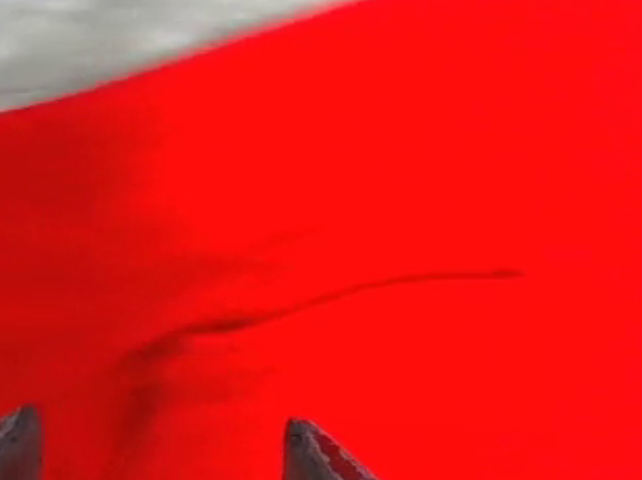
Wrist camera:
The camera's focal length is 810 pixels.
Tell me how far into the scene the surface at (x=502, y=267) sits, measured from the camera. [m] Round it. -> 0.31 m
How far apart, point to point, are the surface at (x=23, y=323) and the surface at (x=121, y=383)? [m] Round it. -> 0.04 m
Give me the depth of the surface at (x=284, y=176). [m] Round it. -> 0.27 m
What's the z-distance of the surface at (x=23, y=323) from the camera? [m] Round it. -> 0.23 m
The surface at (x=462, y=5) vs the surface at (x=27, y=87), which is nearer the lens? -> The surface at (x=27, y=87)
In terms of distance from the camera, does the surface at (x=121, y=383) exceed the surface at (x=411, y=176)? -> No
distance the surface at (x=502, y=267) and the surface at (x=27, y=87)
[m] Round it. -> 0.18 m
